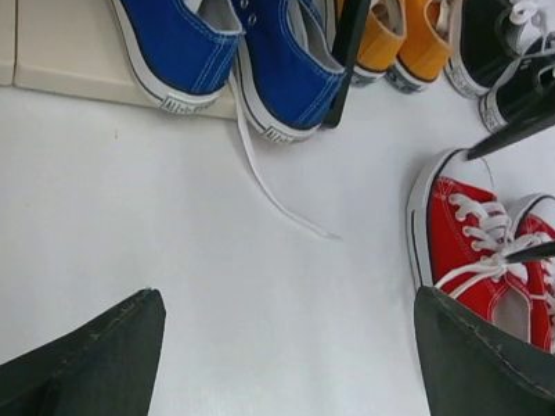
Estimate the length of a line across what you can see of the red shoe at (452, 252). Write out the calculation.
Actual size ≈ 8.9 cm
Edges: (411, 261), (513, 240)
Size in the image = sqrt((513 - 411)^2 + (261 - 240)^2) = 104 px
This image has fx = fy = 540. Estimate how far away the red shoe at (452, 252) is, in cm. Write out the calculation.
Distance = focal length * actual size / size in the image = 540 * 8.9 / 104 = 46.2 cm
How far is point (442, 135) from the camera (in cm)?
57.9
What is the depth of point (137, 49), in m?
0.36
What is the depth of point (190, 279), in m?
0.38
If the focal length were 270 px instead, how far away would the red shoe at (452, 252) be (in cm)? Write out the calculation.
Distance = focal length * actual size / size in the image = 270 * 8.9 / 104 = 23.1 cm
